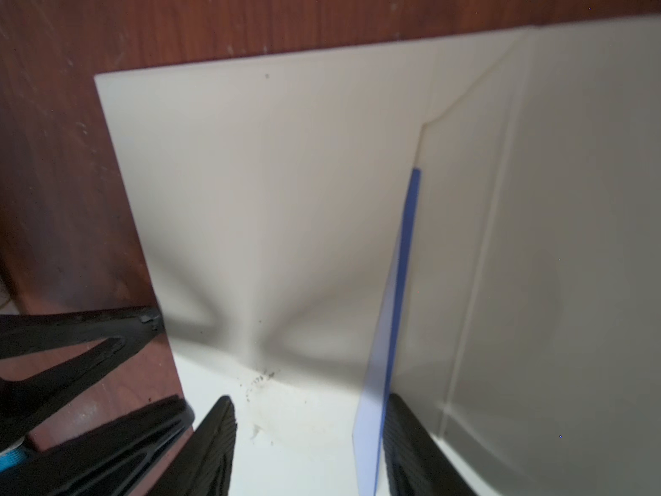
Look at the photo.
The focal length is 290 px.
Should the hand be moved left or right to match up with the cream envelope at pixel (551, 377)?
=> right
